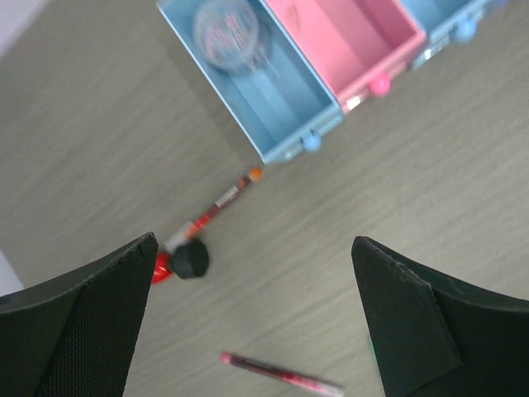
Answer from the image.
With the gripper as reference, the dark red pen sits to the right.
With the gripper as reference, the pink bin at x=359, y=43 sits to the right.
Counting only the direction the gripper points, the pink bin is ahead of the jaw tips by 22.5 centimetres.
